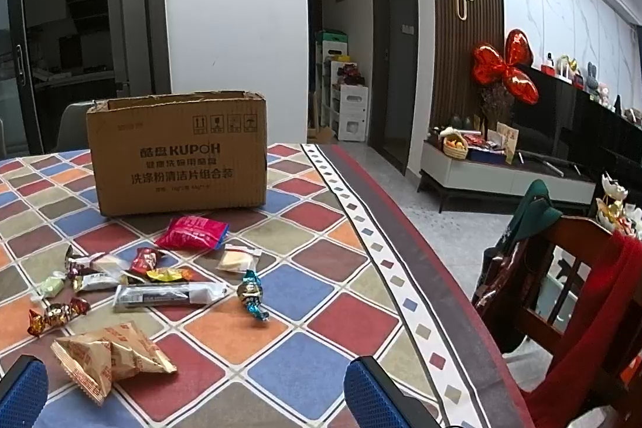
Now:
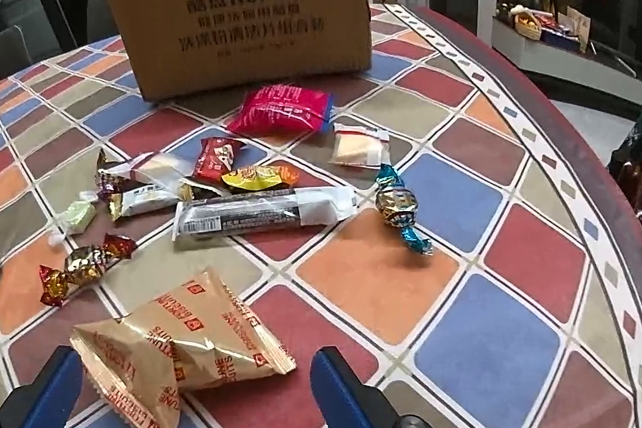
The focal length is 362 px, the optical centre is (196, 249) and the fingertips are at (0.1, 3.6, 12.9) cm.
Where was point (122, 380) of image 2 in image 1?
[81, 365]
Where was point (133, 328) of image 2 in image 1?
[89, 339]
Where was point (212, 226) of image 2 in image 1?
[137, 299]
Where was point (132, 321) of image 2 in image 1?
[89, 336]
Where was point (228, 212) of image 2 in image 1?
[147, 292]
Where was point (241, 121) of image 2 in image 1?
[164, 239]
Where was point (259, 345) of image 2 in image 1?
[157, 358]
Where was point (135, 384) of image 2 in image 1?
[88, 366]
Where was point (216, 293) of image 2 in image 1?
[136, 332]
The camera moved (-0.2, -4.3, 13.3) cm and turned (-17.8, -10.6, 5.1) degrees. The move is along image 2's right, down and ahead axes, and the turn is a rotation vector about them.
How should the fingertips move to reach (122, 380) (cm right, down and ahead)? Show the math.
Match in image 1: (81, 365)
Lens distortion: small
With the camera's turn undone = (81, 365) rotated by (17.8, 10.6, -5.1) degrees = (161, 253)
Shift in y = 253 - 380 = -127 px
Pixels from centre = 253 - 249 = 4 px
Depth = (focal length * move down - pixels from centre * move ahead) / shift = (362 * (-4.3) - 4 * 13.3) / (-127) = (-1556.6 - 53.2) / (-127) = -1609.8 / (-127) = 12.7 cm
Right of the camera ~ -2.8 cm
Down from the camera ~ 4.9 cm
Offset = (right, down, depth) - fingertips = (-2.8, 4.9, 12.7) - (0.1, 3.6, 12.9) = (-2.9, 1.3, -0.2) cm
Is that point where the fingertips would close? maybe
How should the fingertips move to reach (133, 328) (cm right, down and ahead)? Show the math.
Match in image 1: (89, 339)
Lens distortion: small
With the camera's turn undone = (89, 339) rotated by (17.8, 10.6, -5.1) degrees = (164, 229)
Shift in y = 229 - 328 = -99 px
Pixels from centre = 229 - 249 = -20 px
Depth = (focal length * move down - pixels from centre * move ahead) / shift = (362 * (-4.3) - (-20) * 13.3) / (-99) = (-1556.6 - (-266)) / (-99) = -1290.6 / (-99) = 13.0 cm
Right of the camera = (x - centre x) * depth / focal length = (133 - 196) * 13.0 / 362 = -2.3 cm
Down from the camera = (y - centre y) * depth / focal length = (328 - 249) * 13.0 / 362 = 2.8 cm
Offset = (right, down, depth) - fingertips = (-2.3, 2.8, 13.0) - (0.1, 3.6, 12.9) = (-2.4, -0.8, 0.1) cm
Is that point where the fingertips would close? maybe
